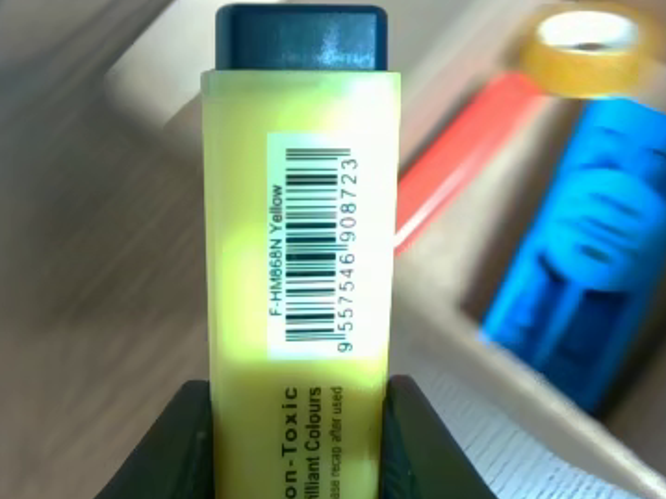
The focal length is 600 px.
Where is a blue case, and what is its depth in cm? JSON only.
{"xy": [589, 264], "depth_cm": 25.3}
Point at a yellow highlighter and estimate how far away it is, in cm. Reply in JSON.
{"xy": [301, 88], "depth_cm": 7.4}
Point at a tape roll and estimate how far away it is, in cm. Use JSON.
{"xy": [592, 45], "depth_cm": 27.8}
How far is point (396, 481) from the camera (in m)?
0.067
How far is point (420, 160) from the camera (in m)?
0.268
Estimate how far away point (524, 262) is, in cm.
25.9
